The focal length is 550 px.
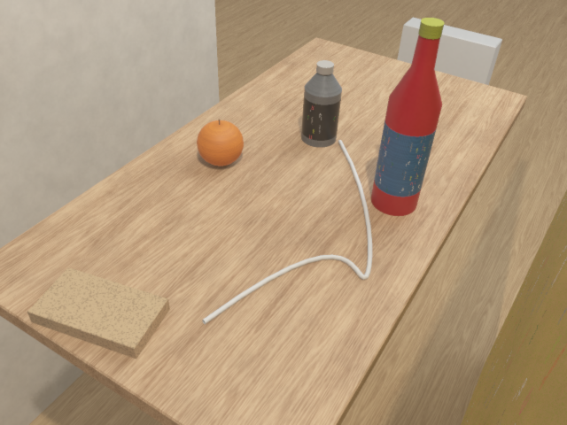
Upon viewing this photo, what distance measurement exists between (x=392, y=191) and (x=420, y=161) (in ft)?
0.215

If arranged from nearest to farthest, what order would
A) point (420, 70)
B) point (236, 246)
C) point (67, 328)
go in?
point (67, 328) < point (420, 70) < point (236, 246)

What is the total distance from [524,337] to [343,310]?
0.247 m

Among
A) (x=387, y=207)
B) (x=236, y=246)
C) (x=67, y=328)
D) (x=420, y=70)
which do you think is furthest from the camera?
(x=387, y=207)

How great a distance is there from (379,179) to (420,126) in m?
0.119

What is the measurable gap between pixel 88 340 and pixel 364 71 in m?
0.882

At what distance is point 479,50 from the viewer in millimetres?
2220

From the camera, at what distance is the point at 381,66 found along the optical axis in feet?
4.233

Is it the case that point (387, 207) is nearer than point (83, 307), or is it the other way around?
point (83, 307)

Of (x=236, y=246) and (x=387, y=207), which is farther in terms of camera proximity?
(x=387, y=207)

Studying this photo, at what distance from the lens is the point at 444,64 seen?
2331mm

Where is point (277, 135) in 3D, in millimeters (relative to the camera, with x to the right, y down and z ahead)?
(-11, -148, 1046)

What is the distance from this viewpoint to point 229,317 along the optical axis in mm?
708

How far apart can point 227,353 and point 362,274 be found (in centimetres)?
22.4

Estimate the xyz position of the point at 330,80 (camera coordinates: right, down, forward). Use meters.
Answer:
(0.083, -0.231, 0.951)

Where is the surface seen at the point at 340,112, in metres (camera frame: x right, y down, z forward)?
(0.117, -0.204, 1.119)

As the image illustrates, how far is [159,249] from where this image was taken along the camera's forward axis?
2.621 feet

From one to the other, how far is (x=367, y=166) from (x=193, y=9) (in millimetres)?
781

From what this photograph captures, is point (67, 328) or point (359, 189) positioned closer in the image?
point (67, 328)

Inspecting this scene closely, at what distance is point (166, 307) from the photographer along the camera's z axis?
0.701 m

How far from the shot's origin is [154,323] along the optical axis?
2.227ft

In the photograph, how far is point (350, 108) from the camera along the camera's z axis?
1.134m

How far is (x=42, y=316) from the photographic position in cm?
67.2
